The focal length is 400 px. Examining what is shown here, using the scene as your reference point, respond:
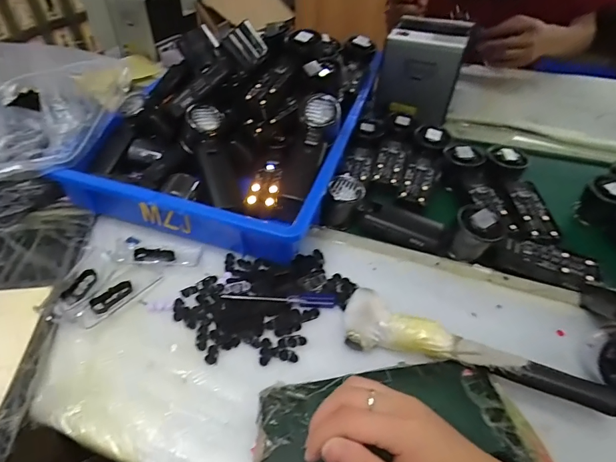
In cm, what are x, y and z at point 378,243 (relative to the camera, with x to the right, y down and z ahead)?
(9.1, 1.6, 53.0)

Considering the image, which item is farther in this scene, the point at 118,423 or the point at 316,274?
the point at 316,274

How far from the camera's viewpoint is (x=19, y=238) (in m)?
0.50

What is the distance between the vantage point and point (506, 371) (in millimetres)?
356

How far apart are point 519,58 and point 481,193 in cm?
44.1

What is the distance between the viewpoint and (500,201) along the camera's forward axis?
556 mm

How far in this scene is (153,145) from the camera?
583mm

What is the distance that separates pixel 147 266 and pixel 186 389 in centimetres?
16.7

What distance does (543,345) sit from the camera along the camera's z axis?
42.8cm

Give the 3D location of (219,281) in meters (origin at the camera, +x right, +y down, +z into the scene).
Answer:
(-0.105, 0.060, 0.461)

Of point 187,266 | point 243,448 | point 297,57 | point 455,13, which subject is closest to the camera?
point 243,448

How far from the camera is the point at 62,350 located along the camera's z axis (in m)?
0.38

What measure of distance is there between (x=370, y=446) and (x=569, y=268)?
0.35m

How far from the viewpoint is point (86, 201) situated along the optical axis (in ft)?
1.71

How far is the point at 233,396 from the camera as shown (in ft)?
1.18

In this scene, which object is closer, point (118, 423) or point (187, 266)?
point (118, 423)

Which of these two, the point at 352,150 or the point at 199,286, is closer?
the point at 199,286

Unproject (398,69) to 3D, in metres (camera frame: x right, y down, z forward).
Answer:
(0.154, -0.280, 0.702)

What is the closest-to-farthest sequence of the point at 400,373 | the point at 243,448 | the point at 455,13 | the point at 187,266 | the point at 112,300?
the point at 243,448 → the point at 400,373 → the point at 112,300 → the point at 187,266 → the point at 455,13

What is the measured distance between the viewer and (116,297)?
1.420 ft

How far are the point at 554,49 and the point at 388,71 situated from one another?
0.46m

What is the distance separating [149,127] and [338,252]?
34.4cm

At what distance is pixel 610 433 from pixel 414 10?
791 mm
